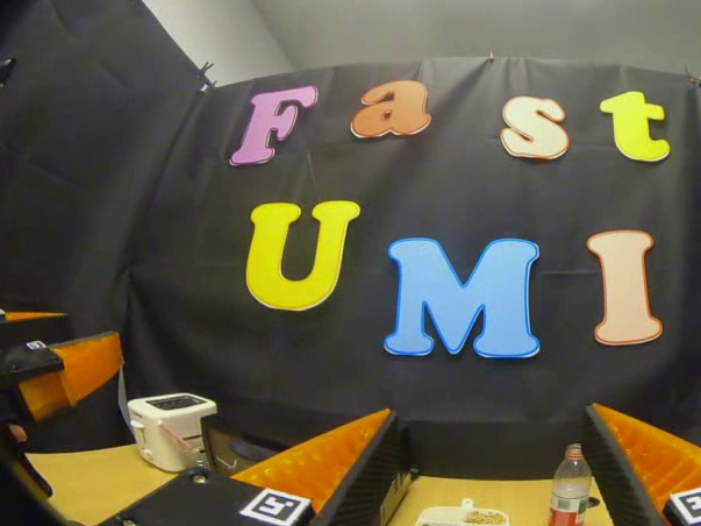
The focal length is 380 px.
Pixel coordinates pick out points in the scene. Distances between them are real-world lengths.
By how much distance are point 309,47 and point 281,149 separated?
7.120ft

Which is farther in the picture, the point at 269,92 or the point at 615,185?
the point at 269,92

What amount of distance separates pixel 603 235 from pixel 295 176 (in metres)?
0.855

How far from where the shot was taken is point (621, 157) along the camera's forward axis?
759 mm

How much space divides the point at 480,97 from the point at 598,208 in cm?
52.6

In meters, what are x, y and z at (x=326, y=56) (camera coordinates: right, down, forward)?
(-0.363, -1.882, 2.685)

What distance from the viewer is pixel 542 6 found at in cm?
169.1

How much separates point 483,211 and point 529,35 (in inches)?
87.31

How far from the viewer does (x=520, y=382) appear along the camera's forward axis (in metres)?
0.705

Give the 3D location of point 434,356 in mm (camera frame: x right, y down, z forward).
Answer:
(176, 236, 791)

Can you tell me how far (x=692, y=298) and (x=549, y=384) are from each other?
43.0 centimetres

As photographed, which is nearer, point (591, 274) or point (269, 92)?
point (591, 274)

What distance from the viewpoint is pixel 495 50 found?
2.230 meters

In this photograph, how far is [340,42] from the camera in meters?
2.500

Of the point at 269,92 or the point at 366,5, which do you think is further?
the point at 366,5

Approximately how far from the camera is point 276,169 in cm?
110.3

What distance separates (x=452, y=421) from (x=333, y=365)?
313mm

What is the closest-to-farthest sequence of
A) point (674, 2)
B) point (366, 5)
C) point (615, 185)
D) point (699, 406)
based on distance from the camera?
point (699, 406), point (615, 185), point (674, 2), point (366, 5)

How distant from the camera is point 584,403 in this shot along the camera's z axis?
636 mm

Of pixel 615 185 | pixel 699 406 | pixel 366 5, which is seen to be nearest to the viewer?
pixel 699 406

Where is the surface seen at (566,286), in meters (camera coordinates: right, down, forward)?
(0.471, 0.063, 0.722)

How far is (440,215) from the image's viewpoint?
0.875 m

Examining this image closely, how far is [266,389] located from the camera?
92.2cm
